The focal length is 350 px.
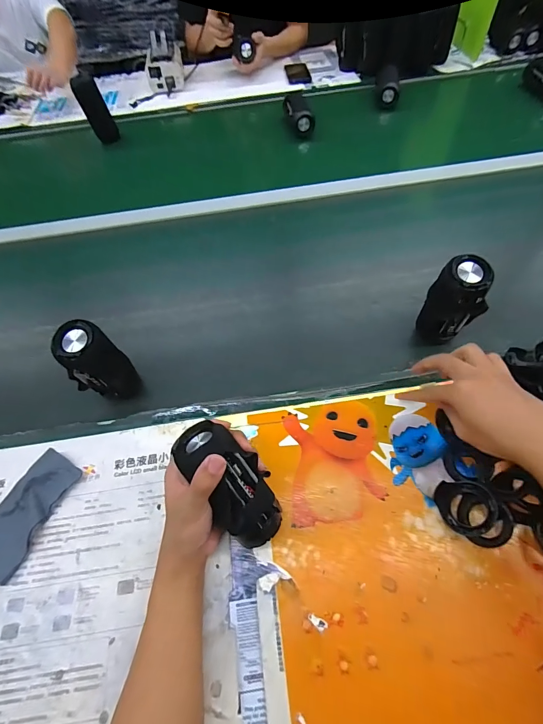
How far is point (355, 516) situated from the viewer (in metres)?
0.439

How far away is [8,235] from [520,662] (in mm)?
1174

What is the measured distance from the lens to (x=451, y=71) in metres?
1.164

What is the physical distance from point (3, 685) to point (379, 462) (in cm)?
49.7

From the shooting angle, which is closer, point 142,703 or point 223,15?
point 142,703

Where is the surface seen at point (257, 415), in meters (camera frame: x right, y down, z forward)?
(-0.021, 0.080, 0.518)

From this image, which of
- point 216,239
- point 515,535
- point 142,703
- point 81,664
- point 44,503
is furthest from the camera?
point 216,239

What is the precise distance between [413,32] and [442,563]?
1487 millimetres

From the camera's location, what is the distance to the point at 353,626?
0.379m

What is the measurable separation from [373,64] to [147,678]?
1597 mm

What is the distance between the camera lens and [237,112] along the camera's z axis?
1.277m

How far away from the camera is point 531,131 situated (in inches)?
42.64

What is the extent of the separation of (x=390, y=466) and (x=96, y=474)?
0.407 metres

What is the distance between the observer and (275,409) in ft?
1.714

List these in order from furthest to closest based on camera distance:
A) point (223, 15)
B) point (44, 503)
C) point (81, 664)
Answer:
point (223, 15)
point (44, 503)
point (81, 664)

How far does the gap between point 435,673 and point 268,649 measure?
0.568ft

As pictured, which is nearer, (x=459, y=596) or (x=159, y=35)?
(x=459, y=596)

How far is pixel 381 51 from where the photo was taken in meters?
1.130

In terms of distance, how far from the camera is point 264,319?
63.5 centimetres

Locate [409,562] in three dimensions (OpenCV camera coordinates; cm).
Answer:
(16.3, 23.6, 41.0)

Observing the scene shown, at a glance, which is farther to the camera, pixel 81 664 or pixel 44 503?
pixel 44 503

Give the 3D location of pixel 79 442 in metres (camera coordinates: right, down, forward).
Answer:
(-0.290, 0.121, 0.524)

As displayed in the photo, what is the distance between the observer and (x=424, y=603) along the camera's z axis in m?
0.388
